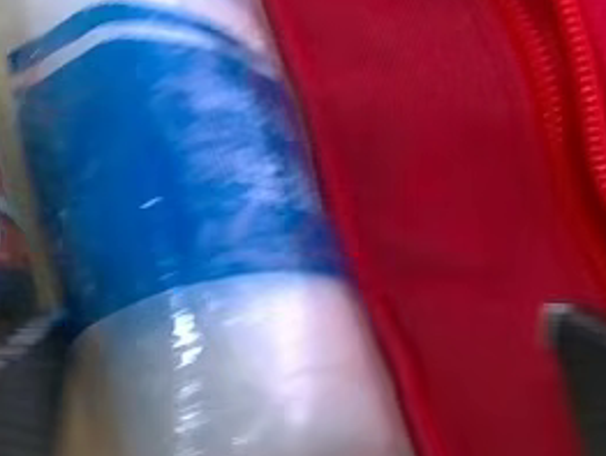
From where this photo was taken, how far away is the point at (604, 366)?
93 mm

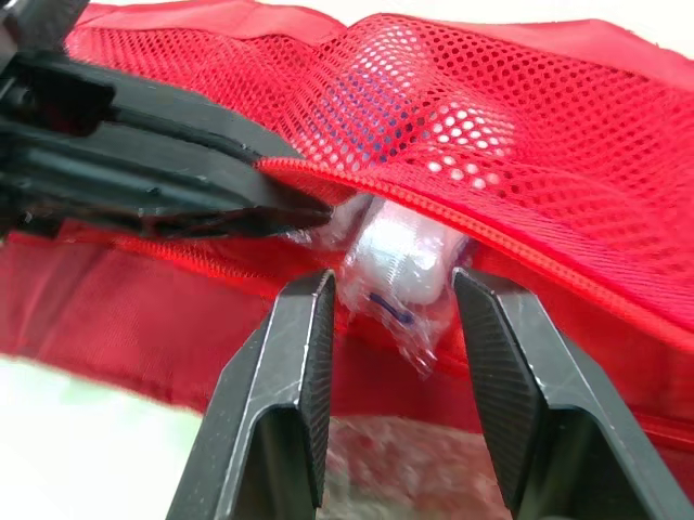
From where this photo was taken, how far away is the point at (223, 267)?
125 mm

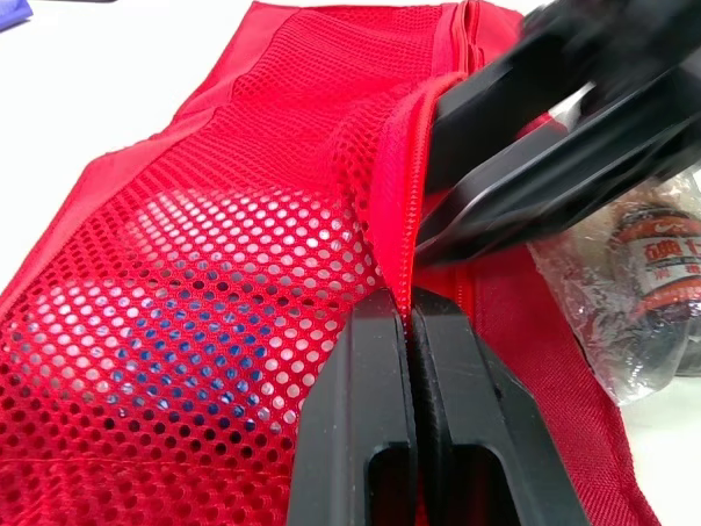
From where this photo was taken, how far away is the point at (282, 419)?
96 mm

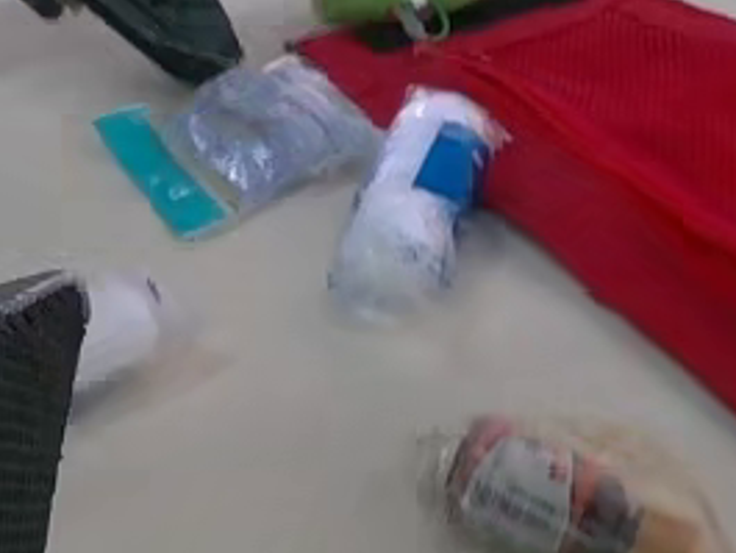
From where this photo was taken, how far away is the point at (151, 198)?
372 mm

